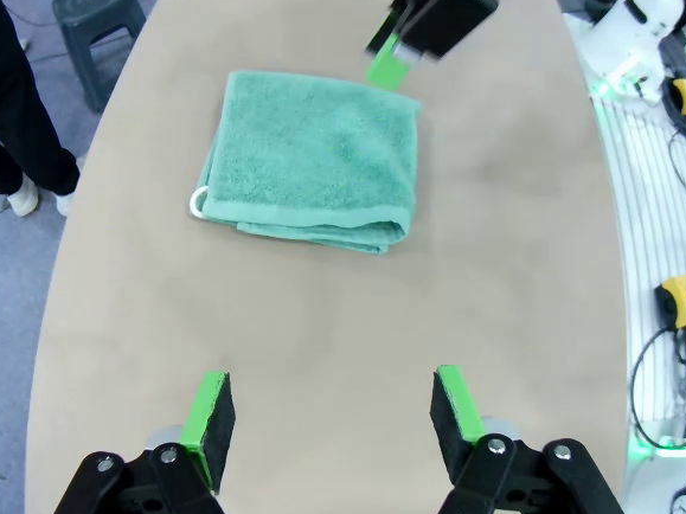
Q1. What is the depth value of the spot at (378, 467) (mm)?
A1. 333

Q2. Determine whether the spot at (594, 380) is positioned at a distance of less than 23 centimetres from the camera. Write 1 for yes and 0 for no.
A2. 0

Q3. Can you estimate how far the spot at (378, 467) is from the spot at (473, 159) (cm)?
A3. 31.9

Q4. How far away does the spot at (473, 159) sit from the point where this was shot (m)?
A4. 0.438

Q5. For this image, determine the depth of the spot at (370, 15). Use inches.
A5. 19.3

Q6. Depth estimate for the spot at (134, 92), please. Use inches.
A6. 16.4

